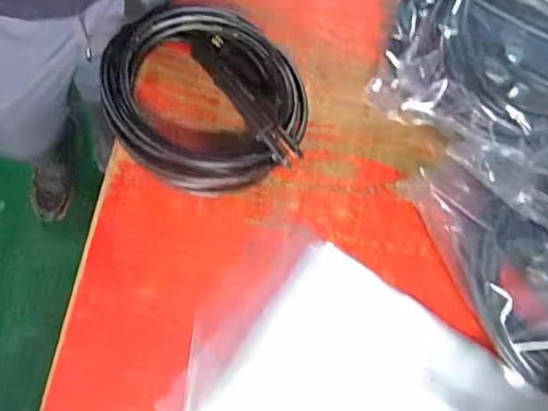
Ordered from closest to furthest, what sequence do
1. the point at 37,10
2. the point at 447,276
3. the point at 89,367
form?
1. the point at 37,10
2. the point at 89,367
3. the point at 447,276

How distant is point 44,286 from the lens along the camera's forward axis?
1387mm

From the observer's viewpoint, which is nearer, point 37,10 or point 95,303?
point 37,10

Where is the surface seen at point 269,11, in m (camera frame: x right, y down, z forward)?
(-0.008, -0.276, 0.748)

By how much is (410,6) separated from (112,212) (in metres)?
0.461

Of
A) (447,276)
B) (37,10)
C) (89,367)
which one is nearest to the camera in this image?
(37,10)

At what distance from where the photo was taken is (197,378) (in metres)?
0.596

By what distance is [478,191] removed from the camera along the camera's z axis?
0.677m

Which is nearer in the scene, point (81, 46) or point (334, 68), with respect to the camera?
point (81, 46)

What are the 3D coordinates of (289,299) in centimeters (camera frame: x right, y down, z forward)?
(1.5, 10.9, 64.3)

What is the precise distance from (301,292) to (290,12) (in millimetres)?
389

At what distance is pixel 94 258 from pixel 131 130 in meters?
0.155

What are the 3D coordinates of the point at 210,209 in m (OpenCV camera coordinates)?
(-0.078, 0.004, 0.639)

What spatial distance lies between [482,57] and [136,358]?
510 mm

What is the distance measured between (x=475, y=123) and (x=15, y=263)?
1.206 m

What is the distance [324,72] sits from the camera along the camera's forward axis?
0.705 m

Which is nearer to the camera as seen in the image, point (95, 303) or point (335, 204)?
point (95, 303)

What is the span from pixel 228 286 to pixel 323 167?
189 millimetres

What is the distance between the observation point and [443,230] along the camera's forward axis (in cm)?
66.7

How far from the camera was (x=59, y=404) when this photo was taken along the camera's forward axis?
22.18 inches

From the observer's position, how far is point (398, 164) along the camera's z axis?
0.691 m

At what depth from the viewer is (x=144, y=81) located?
0.653 meters

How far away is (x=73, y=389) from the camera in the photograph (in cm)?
57.0
